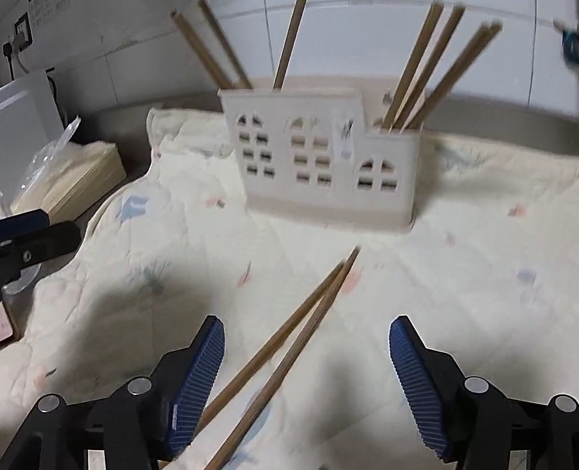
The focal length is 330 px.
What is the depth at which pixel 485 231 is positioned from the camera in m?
0.300

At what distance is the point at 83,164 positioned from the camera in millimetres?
473

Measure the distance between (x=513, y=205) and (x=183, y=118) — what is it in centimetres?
45.0

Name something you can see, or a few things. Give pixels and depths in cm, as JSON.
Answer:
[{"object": "cream plastic utensil holder", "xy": [322, 156], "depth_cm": 29.6}]

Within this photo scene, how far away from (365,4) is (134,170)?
1.554 ft

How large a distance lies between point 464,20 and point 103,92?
0.612 meters

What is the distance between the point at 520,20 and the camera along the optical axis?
0.241 m

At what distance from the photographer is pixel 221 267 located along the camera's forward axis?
31.3 centimetres

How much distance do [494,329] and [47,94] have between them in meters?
0.742

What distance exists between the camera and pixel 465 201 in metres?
0.340

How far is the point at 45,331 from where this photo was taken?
26.4 cm

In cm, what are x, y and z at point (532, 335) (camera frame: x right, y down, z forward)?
(19.0, 7.9, 19.9)

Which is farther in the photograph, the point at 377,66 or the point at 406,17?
the point at 377,66

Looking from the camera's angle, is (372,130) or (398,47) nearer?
(372,130)

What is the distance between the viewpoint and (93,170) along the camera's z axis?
0.472 metres

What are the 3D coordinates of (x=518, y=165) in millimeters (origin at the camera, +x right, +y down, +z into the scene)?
(269, -83, 316)

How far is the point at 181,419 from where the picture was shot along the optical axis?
0.227 ft

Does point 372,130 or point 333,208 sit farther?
point 333,208
